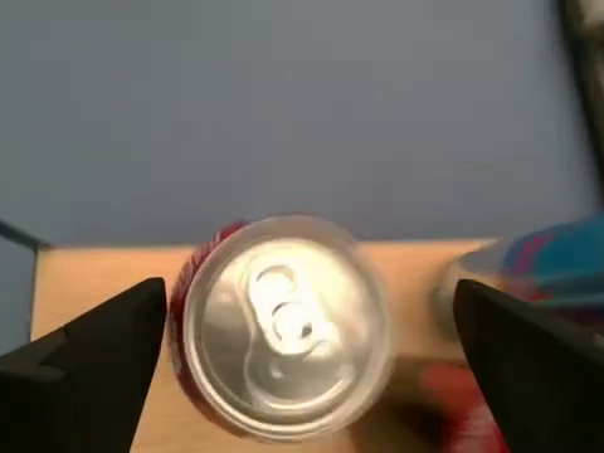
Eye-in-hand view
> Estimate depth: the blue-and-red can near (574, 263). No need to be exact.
That's 6 inches.
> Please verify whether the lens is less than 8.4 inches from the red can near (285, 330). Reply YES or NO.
YES
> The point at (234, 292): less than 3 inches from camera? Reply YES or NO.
NO
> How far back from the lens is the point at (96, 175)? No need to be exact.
11 inches or so.
